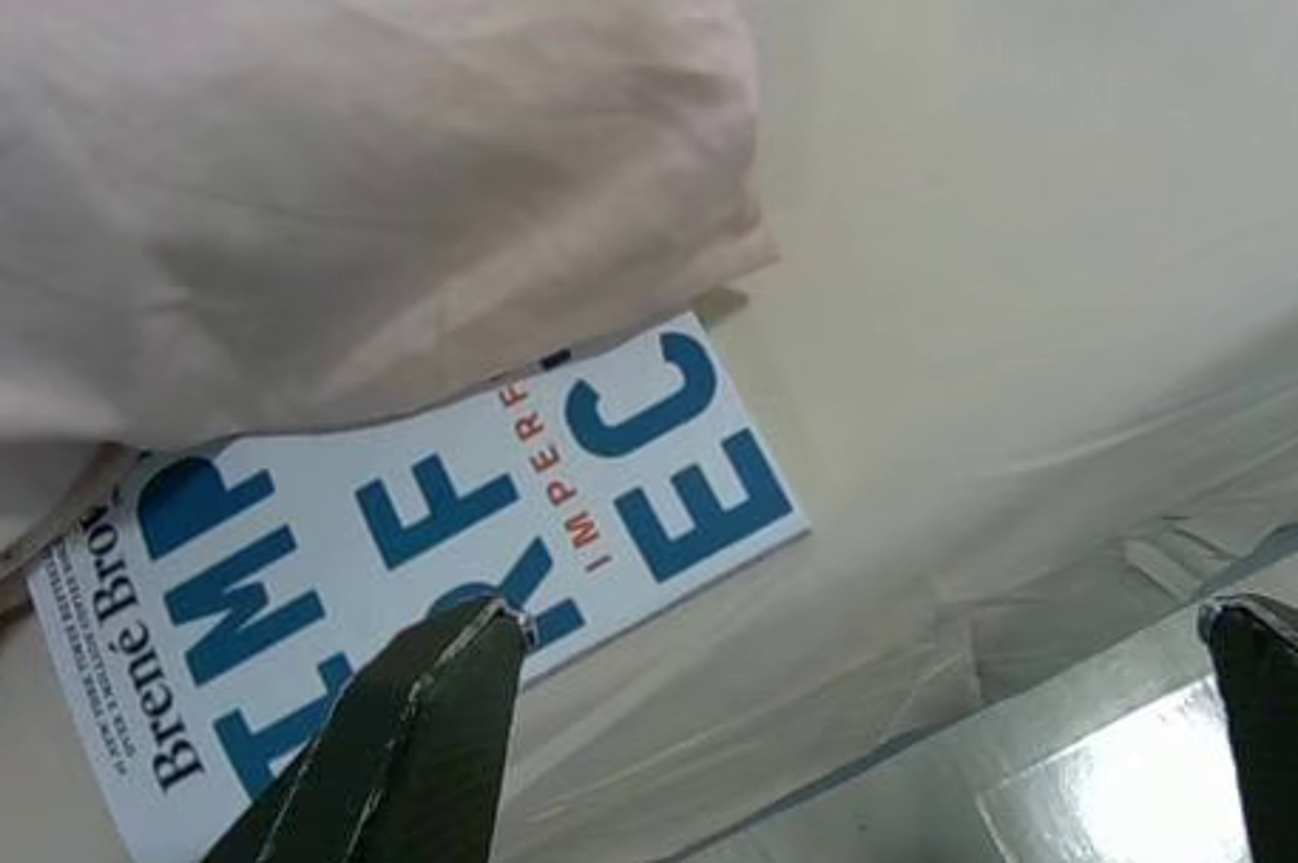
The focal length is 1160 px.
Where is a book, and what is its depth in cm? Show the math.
Pixel: (421, 586)
Edges: (74, 717), (725, 367)
Size in the image = √((725 − 74)² + (717 − 367)²) = 739 px
Real size ≈ 21.1 cm
Depth = focal length × real size ÷ size in the image = 1160 × 21.1 ÷ 739 = 33.1 cm
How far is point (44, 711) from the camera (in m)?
0.350
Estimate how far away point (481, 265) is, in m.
0.302
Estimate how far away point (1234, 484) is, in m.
0.416
